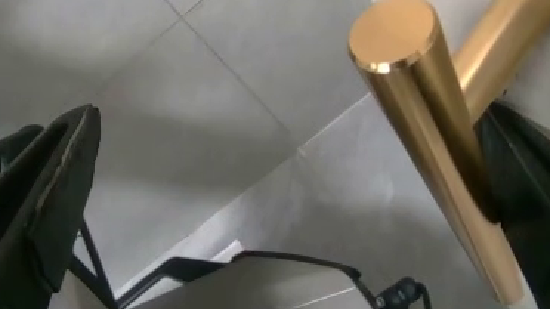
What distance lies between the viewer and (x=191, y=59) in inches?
27.37

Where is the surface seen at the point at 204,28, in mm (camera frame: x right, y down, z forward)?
(-99, -176, 667)

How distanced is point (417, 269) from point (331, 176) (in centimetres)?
22.0

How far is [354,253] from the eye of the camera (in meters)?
0.822

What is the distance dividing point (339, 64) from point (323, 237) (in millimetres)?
302

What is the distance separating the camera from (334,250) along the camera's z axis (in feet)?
2.769

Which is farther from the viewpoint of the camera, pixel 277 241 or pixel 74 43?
pixel 277 241

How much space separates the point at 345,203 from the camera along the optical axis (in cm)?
86.4

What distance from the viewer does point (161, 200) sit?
0.897 meters

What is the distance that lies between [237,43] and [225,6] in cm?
6.8

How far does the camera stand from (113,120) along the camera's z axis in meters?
0.713

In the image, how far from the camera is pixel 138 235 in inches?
36.86

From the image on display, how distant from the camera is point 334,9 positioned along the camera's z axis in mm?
734

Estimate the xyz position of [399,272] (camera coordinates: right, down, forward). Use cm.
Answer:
(19.3, 18.3, 77.4)

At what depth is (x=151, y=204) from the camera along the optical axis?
89.1 cm

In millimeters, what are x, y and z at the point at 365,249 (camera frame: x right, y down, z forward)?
(148, 155, 814)

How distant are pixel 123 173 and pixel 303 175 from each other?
333 millimetres

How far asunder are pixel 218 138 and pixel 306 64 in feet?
0.650

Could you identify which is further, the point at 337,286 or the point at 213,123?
the point at 213,123

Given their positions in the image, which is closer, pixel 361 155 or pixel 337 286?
pixel 337 286

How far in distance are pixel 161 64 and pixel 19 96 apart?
19.3 centimetres
